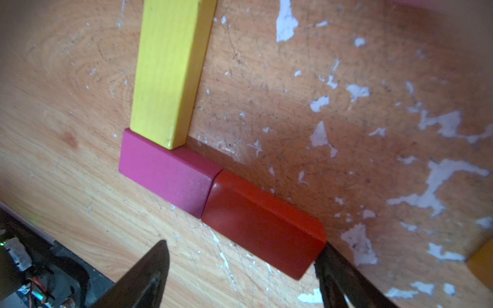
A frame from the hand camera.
Input: Should the hand be moved left or right to match up with the red block located at 263,226? Tell me briefly.
Output: To reach the red block located at 263,226, the hand has to go right.
Input: how far away is the red block located at 263,226 from the camera in this shot
Tell me briefly.
Output: The depth of the red block located at 263,226 is 8.7 cm.
